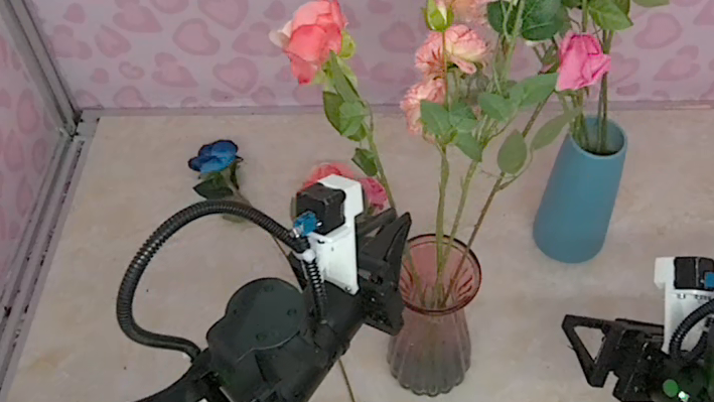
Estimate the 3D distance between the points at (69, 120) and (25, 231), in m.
0.205
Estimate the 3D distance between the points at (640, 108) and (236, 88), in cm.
67.3
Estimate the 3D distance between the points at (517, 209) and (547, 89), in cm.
41.4
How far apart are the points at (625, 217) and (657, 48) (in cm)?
28.4
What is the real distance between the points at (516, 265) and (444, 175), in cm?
33.0
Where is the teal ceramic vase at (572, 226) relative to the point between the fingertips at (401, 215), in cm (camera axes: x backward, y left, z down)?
-34.3, -24.1, 3.4
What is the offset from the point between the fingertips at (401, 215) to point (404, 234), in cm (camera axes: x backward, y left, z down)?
1.2, -0.3, 1.7
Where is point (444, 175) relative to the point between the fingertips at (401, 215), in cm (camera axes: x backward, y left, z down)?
-7.5, -4.5, -3.6
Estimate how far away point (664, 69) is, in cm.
122.0
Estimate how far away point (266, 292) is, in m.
0.537
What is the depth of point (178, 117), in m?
1.239
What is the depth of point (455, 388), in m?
0.916
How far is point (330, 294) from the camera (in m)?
0.614
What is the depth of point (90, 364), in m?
0.955
